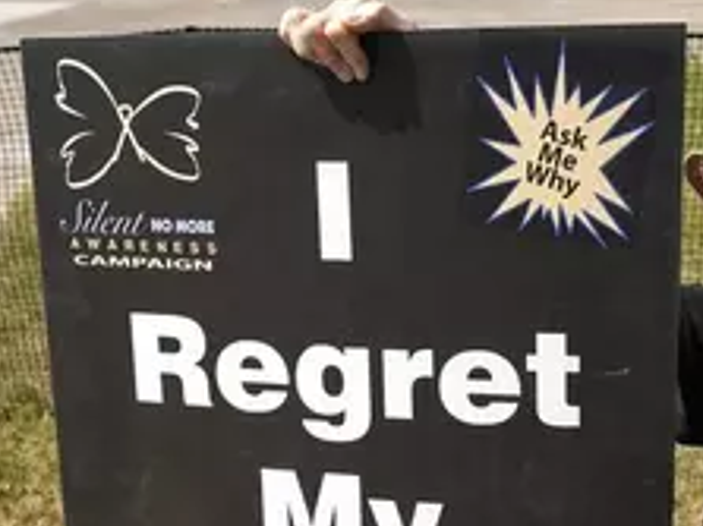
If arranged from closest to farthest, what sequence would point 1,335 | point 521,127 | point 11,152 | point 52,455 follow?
point 521,127 < point 52,455 < point 1,335 < point 11,152

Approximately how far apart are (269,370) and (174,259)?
0.18 m

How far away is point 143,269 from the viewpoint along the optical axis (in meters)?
1.70

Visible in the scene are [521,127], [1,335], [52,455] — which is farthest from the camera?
[1,335]

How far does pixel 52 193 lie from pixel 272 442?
0.43 m

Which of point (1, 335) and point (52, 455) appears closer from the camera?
point (52, 455)

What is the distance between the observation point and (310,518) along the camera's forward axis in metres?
1.70

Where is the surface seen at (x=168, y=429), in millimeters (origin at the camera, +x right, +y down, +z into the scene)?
(-240, 222, 1744)

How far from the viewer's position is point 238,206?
163 centimetres

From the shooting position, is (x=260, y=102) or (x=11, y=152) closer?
(x=260, y=102)

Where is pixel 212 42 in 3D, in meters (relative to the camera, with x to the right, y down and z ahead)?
(-0.16, -0.26, 1.61)

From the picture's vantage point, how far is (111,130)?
1.66 m

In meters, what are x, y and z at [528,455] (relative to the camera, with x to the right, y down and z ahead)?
(0.22, 0.23, 1.58)

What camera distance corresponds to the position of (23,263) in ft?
19.3

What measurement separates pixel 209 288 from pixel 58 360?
0.81ft

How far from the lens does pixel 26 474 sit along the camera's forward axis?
13.0ft

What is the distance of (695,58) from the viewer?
8.23 m

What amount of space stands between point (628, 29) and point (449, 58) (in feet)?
0.69

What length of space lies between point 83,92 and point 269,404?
0.45m

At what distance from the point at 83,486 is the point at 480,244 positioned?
66 centimetres

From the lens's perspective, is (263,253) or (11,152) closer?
(263,253)

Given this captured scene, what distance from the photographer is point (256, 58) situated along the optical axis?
159 centimetres

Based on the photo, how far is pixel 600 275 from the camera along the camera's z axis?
149 cm
